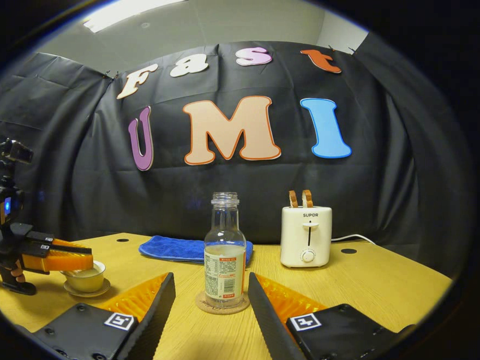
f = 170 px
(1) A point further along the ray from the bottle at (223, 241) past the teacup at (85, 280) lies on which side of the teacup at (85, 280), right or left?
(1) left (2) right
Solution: 1
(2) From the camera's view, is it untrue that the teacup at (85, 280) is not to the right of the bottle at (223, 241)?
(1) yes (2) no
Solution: 2
